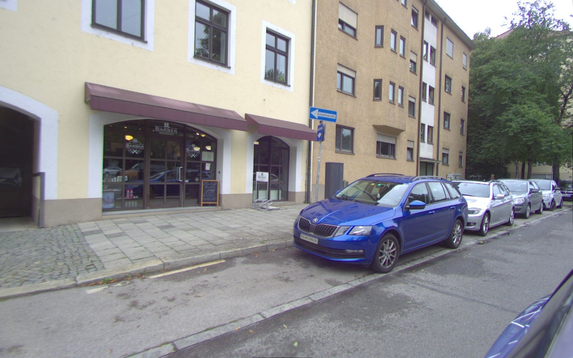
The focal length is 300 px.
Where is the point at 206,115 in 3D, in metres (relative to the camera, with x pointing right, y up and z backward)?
(-2.18, 1.65, -8.45)

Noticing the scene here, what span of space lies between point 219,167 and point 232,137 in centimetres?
105

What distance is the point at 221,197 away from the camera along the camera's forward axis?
9.91 meters

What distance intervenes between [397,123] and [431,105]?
6625 millimetres

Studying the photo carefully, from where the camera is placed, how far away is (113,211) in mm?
7820

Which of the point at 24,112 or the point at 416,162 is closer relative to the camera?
the point at 24,112

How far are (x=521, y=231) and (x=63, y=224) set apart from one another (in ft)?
39.3

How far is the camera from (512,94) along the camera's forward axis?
23.4 meters

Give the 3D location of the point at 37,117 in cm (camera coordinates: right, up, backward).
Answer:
(-572, 130, -692)

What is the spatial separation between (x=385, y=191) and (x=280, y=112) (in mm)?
6033

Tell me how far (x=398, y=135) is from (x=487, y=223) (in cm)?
1081

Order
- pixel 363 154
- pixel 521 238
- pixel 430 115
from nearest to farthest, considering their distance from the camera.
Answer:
pixel 521 238, pixel 363 154, pixel 430 115

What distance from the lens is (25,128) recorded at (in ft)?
28.8

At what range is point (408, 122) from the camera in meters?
18.6

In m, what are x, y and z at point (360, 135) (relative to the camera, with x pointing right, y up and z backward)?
(3.96, 1.97, -15.12)

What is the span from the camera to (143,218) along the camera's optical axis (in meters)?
7.68

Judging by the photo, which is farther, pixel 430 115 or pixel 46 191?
pixel 430 115

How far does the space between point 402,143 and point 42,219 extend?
17.4 metres

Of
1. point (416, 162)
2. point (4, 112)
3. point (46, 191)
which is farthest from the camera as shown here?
point (416, 162)

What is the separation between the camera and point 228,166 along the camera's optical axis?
32.6 feet

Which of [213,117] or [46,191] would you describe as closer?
[46,191]

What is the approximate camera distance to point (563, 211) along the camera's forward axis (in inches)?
538

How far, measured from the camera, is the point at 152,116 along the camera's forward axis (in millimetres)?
7510
